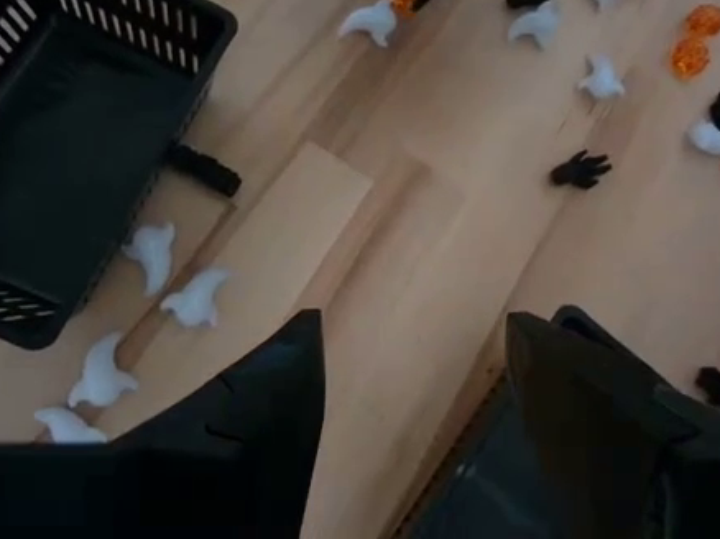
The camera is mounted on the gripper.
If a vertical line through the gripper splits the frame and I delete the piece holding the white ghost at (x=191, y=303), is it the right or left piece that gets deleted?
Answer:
left
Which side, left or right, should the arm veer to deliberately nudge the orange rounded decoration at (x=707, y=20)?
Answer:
right
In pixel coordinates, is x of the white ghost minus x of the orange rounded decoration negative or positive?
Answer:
negative
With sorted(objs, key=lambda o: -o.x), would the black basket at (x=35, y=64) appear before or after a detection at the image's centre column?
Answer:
after
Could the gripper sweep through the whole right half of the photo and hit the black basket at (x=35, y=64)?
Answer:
no
